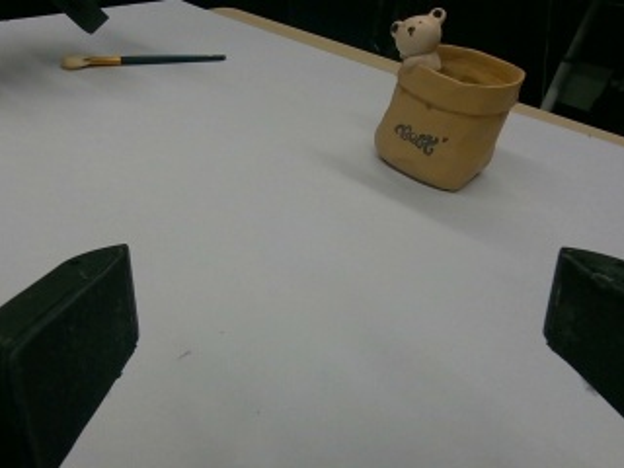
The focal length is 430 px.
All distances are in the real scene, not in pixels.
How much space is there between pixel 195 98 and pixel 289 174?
0.14 m

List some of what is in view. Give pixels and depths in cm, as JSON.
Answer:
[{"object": "holder", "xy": [445, 116], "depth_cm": 26.7}, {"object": "makeup brush", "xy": [143, 59], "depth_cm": 43.7}]

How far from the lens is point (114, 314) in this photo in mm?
77

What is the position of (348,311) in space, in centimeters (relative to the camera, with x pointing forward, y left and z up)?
(21.2, -1.8, -3.8)

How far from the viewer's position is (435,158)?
284 millimetres

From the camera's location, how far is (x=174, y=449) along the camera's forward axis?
0.15m

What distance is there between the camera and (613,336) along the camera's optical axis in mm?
75

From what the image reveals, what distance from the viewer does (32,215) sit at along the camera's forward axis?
245 millimetres

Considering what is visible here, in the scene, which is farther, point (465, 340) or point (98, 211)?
point (98, 211)

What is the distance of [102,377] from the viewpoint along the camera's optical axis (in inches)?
2.92

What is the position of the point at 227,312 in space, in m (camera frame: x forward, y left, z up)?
(0.204, 0.041, -0.038)

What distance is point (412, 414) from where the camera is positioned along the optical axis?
174mm

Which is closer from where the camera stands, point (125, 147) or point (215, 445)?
point (215, 445)

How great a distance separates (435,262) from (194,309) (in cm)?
13.6

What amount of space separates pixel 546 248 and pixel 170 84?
1.139 ft

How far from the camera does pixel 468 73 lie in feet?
1.00

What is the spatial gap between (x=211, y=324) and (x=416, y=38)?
20.5 cm

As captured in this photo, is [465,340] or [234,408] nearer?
[234,408]
